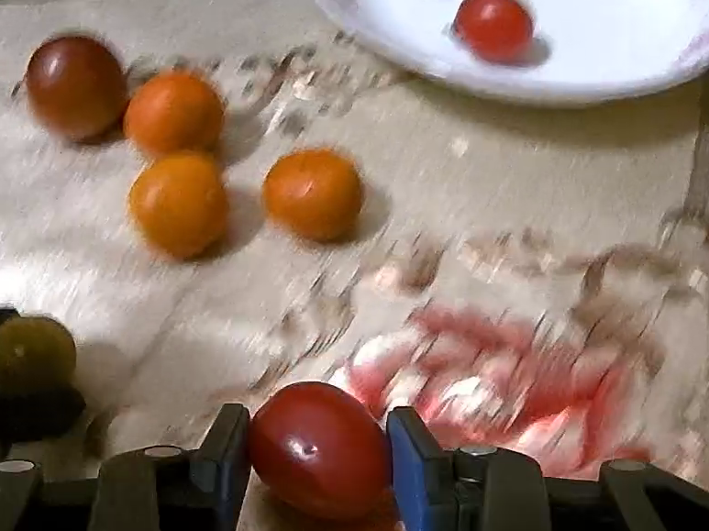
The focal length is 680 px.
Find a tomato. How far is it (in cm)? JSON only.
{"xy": [318, 461], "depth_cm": 12.7}
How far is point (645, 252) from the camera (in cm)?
20.1
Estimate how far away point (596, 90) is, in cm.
19.9
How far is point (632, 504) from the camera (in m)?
0.077
